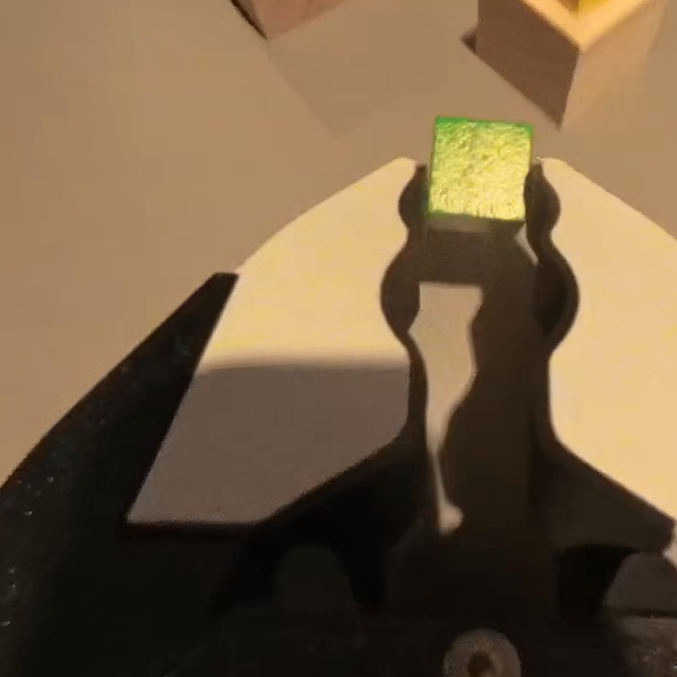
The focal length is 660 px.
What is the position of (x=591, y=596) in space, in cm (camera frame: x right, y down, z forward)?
(5.8, 5.6, 15.2)

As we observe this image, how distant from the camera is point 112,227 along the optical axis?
0.646 feet

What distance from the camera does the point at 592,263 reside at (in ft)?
0.291

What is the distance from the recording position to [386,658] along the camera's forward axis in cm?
5.5

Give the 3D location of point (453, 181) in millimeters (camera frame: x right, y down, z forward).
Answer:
(23, -30, 121)

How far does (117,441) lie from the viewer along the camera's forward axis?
0.079 metres

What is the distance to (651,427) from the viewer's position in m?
0.069

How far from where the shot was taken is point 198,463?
0.247 ft

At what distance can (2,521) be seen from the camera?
0.074 meters

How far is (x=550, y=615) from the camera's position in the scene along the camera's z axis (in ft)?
0.501

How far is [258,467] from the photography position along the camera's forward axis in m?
0.074

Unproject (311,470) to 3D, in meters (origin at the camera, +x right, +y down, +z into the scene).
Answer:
(-0.001, 0.012, 0.072)
